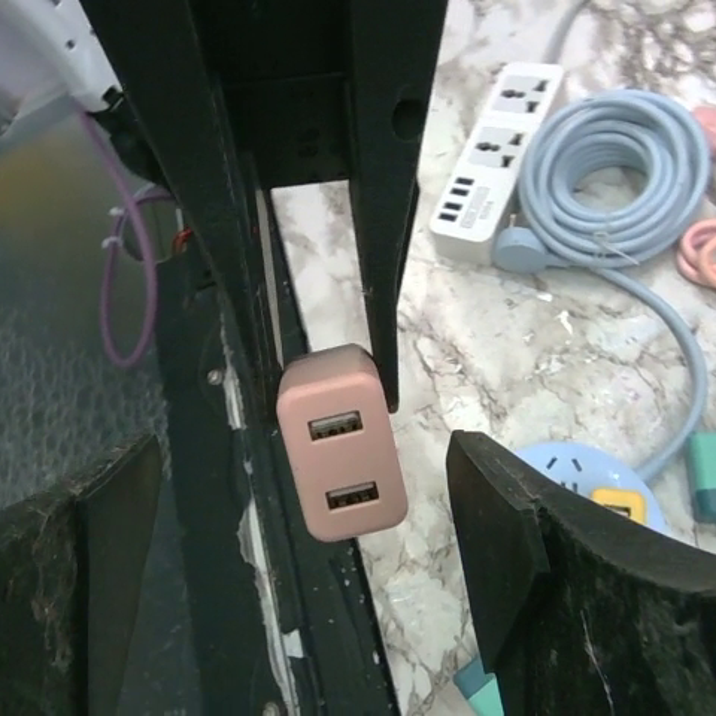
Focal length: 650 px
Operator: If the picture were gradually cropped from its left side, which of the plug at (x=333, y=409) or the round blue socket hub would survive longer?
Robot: the round blue socket hub
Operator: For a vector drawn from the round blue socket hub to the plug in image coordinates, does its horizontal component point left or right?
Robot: left
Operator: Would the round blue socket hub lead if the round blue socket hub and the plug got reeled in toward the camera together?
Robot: no
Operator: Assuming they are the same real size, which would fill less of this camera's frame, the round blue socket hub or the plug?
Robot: the round blue socket hub
